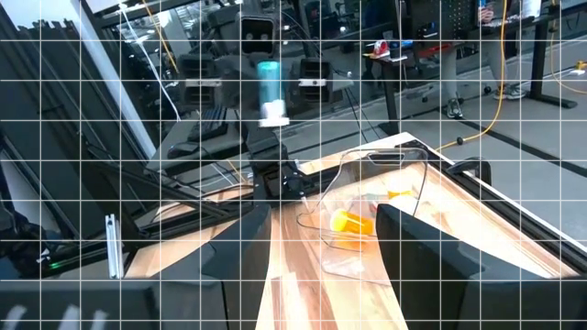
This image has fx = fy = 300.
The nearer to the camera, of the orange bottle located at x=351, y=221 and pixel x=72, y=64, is the orange bottle located at x=351, y=221.
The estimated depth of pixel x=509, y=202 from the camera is nineteen inches.
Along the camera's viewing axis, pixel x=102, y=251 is twenty-eight inches out.
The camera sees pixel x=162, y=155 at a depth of forty-one inches.
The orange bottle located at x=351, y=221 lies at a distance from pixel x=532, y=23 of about one hundred two inches.
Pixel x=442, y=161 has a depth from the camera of twenty-six inches.
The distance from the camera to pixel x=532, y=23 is eighty-six inches.
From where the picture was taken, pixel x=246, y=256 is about three inches away.
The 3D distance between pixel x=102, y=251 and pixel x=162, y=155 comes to seventeen inches.
